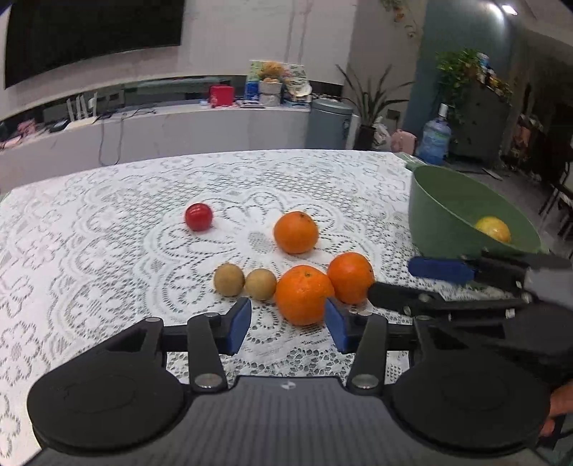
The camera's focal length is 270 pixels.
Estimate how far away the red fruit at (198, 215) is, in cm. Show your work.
Real size ≈ 3.1 cm
Endpoints: (198, 202), (198, 231)
Apparent size = 231 − 202 = 29 px
Depth = focal length × real size / apparent size = 270 × 3.1 / 29 = 28.9 cm
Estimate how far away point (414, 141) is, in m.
1.914
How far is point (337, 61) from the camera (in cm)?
163.3
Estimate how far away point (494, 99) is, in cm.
205.6
